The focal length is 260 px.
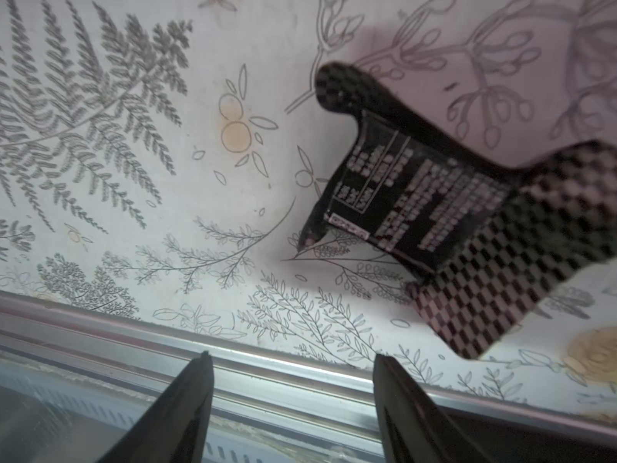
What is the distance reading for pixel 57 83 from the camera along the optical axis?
105 millimetres

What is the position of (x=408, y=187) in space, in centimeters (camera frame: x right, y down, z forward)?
(2.8, -1.2, 7.5)

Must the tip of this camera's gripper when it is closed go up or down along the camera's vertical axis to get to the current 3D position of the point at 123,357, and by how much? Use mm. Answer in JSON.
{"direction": "down", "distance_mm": 39}

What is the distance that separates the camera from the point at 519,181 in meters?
0.074

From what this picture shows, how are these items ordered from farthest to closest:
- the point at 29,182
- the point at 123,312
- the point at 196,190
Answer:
the point at 123,312, the point at 29,182, the point at 196,190

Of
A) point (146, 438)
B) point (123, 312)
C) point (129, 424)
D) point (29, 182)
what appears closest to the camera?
point (146, 438)

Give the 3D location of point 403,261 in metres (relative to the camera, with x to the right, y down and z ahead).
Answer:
(0.030, 0.009, 0.086)

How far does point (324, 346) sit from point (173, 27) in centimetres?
14.3

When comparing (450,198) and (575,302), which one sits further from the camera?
(575,302)

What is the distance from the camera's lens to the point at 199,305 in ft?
0.476

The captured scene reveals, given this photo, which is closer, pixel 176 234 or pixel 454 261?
pixel 454 261

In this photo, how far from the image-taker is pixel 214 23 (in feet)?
0.277

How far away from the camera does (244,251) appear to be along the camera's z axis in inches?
4.80

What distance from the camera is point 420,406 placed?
0.244ft

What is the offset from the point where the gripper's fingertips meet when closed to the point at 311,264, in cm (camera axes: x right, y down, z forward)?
(0.7, -3.5, 2.1)

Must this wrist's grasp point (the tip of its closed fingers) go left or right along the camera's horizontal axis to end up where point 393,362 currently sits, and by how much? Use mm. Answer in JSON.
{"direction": "right", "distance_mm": 35}

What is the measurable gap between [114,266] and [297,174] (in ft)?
0.416

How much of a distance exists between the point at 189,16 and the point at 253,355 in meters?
0.152

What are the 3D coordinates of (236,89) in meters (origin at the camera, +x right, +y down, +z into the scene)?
(-0.027, -0.048, 0.092)

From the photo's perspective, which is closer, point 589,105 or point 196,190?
point 589,105

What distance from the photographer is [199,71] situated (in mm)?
92

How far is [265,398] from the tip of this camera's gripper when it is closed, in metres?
0.089

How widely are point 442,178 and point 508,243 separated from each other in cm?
3.2

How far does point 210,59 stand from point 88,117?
0.067m

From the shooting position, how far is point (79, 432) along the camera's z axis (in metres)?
0.261

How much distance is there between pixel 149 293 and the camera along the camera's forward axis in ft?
0.493

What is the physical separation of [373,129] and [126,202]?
0.123 metres
